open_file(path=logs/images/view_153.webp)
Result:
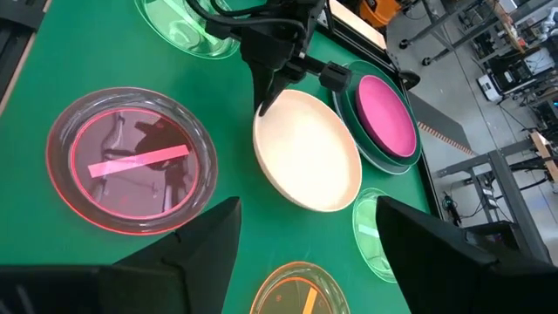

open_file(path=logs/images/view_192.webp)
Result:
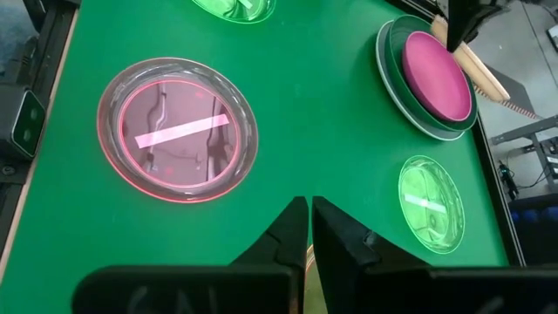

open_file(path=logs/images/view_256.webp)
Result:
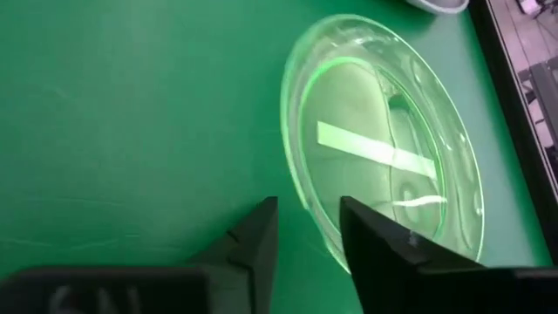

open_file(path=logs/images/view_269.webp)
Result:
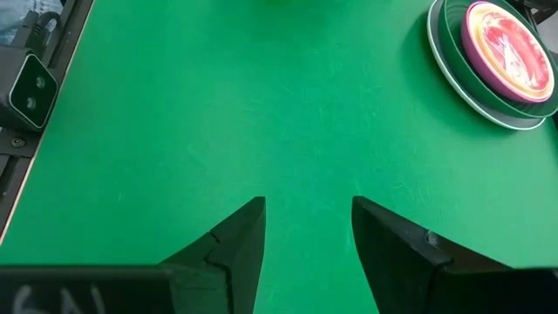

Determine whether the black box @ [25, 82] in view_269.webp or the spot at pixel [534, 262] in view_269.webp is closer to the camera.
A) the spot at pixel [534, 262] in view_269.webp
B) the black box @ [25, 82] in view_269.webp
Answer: B
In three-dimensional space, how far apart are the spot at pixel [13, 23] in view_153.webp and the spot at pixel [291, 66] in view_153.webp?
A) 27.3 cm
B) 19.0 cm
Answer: A
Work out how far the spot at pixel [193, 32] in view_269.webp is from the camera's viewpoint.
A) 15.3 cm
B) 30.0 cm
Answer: B
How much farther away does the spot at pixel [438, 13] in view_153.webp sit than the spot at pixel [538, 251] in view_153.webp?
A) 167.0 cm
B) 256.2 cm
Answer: A
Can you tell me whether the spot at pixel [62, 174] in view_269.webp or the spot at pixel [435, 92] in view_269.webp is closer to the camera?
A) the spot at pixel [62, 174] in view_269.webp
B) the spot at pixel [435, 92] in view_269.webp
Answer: A
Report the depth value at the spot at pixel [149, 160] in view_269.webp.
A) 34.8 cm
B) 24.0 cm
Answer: B
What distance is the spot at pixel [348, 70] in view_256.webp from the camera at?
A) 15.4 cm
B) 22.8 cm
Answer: A
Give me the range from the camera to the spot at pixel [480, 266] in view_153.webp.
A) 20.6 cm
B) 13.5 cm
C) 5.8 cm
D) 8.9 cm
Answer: C
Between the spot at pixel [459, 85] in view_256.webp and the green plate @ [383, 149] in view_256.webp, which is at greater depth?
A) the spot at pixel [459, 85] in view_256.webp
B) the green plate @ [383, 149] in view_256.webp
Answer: A
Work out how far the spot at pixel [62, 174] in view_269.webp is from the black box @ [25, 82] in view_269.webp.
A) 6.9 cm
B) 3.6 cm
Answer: A
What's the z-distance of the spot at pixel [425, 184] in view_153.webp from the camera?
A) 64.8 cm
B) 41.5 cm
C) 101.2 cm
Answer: A
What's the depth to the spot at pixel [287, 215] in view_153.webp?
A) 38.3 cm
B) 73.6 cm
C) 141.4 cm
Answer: A
